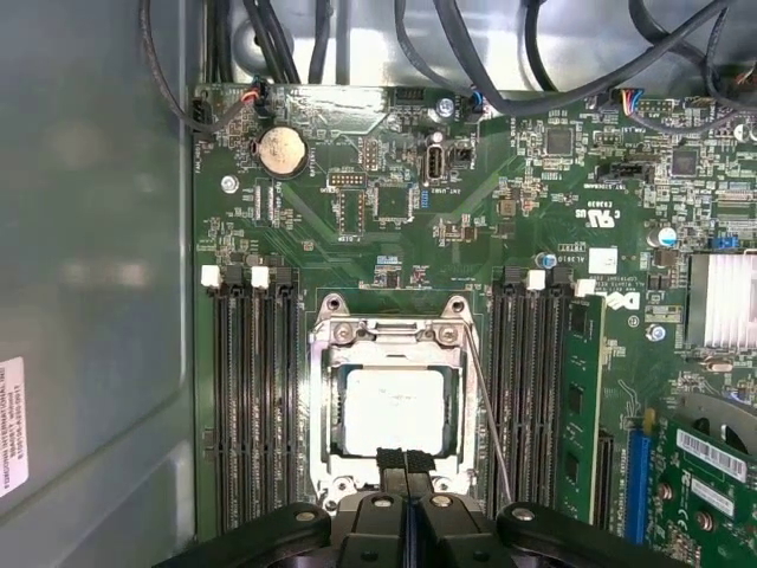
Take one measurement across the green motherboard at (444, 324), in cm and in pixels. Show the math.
Physical size ≈ 23.5 cm
Opposite edges: (194, 320), (715, 329)
Size in pixels = sqrt((715 - 194)^2 + (329 - 320)^2) = 521 px
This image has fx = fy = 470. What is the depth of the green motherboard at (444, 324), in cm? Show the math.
Distance from the camera = focal length * physical size / size in pixels = 470 * 23.5 / 521 = 21.2 cm
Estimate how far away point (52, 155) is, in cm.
12.0
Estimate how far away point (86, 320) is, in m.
0.136
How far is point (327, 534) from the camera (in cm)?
10.6
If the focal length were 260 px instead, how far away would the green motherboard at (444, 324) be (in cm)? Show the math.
Distance from the camera = focal length * physical size / size in pixels = 260 * 23.5 / 521 = 11.7 cm
